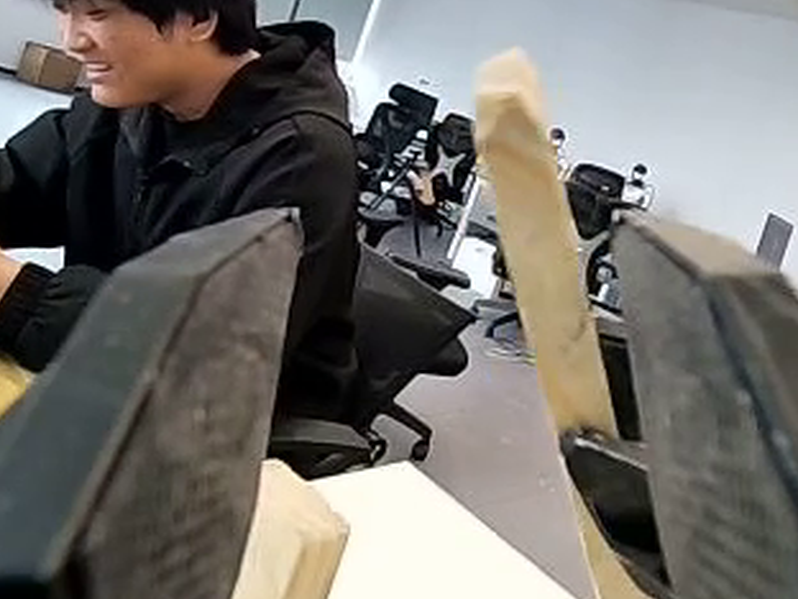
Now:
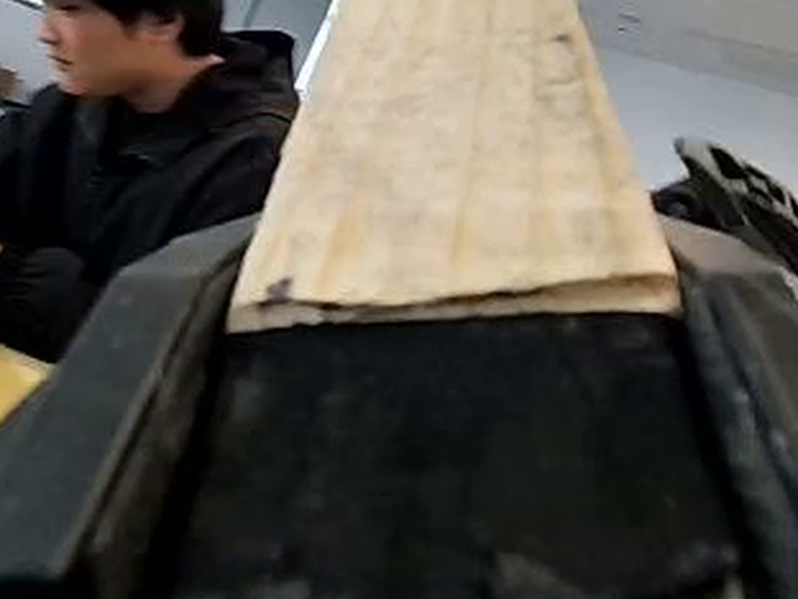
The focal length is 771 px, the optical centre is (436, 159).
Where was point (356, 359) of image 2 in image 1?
moved
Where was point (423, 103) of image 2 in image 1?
moved
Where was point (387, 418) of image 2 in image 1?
moved
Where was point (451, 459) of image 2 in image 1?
moved
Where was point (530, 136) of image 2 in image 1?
out of view
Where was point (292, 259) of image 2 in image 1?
moved
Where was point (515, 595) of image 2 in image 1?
moved
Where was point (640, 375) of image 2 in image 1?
on the gripper
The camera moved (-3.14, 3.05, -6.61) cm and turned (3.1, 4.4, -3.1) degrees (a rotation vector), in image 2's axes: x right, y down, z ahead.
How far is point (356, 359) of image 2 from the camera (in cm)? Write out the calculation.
Same point in image 1: it moved, so can't triangulate
Depth by eye ≈ 6.7 cm
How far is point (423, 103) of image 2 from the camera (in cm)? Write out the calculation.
Same point in image 1: it moved, so can't triangulate
Depth by eye ≈ 9.0 cm
